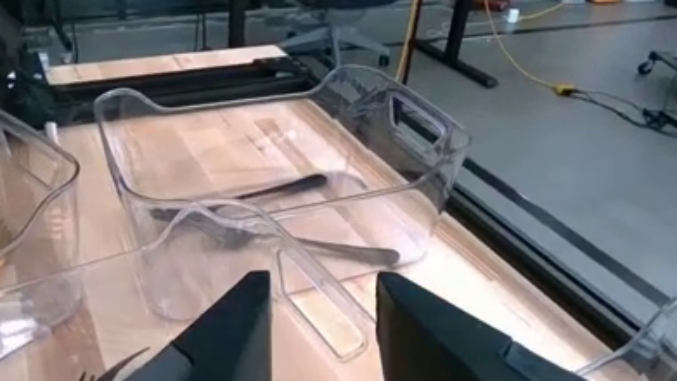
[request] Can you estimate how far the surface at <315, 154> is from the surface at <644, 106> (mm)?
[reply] ~3217 millimetres.
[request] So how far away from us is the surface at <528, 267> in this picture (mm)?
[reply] ~459 millimetres.
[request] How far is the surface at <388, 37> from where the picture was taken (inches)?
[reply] ~142.1 inches.
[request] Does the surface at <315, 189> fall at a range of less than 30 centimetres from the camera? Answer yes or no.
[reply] No.
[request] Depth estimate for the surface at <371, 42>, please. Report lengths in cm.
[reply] ~352.1 centimetres.
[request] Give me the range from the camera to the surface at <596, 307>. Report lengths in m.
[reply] ~0.414 metres.
